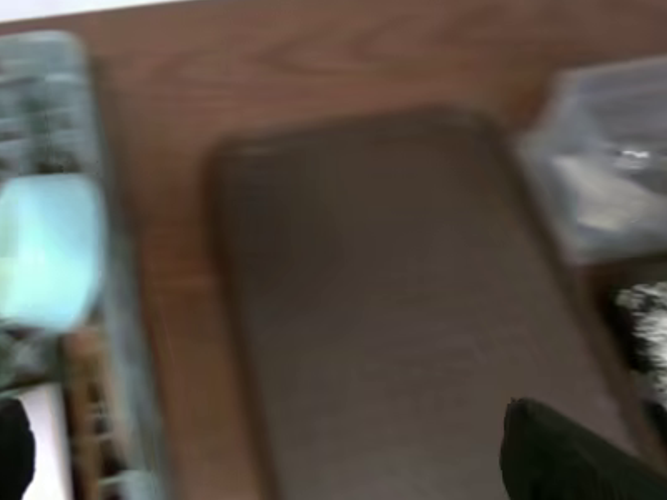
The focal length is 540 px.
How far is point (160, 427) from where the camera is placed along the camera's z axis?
15.41 inches

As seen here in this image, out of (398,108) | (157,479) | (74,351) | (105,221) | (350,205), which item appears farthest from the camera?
(398,108)

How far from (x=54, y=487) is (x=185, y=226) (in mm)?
229

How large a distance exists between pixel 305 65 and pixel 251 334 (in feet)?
0.972

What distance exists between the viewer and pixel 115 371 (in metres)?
0.316

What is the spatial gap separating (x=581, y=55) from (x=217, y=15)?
1.326ft

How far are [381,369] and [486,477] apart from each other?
0.353 feet

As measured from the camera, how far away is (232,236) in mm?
471

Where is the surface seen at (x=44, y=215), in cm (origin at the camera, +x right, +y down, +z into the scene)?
(-18.7, -2.3, 32.7)

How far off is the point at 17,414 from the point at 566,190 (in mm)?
503

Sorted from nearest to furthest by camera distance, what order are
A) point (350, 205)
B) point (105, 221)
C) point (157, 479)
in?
point (157, 479)
point (105, 221)
point (350, 205)

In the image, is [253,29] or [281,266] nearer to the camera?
[281,266]

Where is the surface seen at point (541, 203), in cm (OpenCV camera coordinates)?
(18.7, -4.3, 52.0)

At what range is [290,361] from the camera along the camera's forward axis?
434mm

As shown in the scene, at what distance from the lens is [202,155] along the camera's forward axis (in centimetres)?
50.4

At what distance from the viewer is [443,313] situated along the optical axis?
1.550 ft

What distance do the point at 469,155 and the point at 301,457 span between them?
32.3cm

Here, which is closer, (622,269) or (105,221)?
(105,221)

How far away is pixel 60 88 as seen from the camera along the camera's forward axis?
456 mm

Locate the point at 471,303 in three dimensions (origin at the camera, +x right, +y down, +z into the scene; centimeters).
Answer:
(11.5, 4.5, 48.0)

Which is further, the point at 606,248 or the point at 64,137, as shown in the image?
the point at 606,248

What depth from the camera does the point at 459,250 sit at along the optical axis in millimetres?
500

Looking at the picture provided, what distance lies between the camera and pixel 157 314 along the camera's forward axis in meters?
0.433
